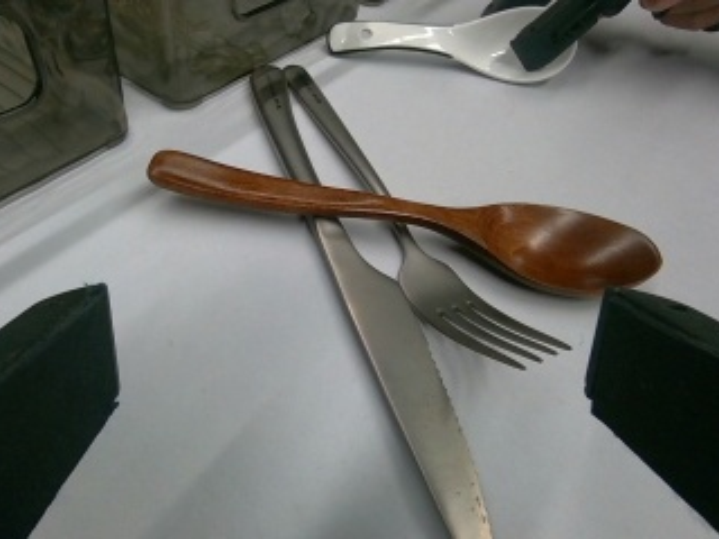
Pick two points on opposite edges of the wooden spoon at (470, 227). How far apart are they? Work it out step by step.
Actual size ≈ 17.9 cm
Edges: (159, 150), (652, 273)
Apparent size = √((652 - 159)² + (273 - 150)²) = 508 px
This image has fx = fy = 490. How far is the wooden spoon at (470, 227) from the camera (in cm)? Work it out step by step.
Depth = focal length × actual size / apparent size = 490 × 17.9 / 508 = 17.3 cm
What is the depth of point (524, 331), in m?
0.162
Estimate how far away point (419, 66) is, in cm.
27.6
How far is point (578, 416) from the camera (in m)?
0.146
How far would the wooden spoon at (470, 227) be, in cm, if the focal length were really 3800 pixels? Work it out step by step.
Depth = focal length × actual size / apparent size = 3800 × 17.9 / 508 = 133.9 cm
